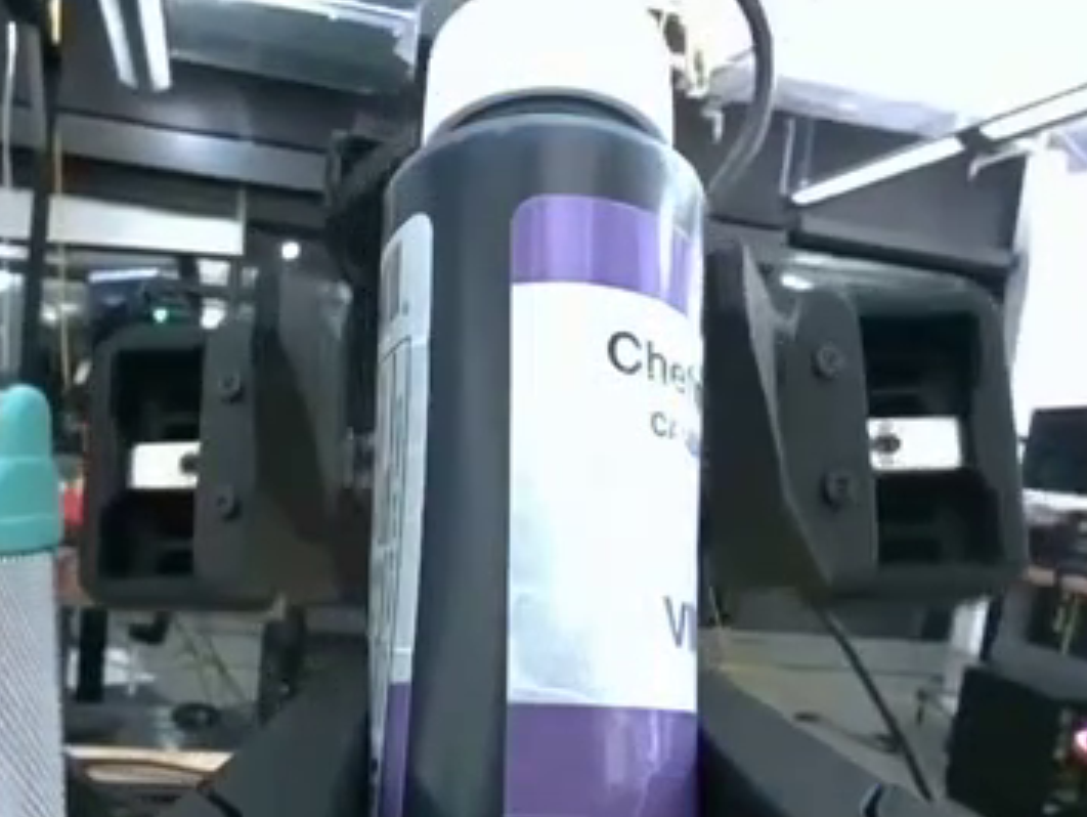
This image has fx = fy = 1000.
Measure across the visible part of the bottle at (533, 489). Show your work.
True size ≈ 2.8 cm
Opposite edges: (374, 489), (697, 490)
Size in the image = √((697 − 374)² + (490 − 489)²) = 323 px
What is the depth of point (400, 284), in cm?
9.2
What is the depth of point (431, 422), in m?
0.09
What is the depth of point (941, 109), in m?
4.25
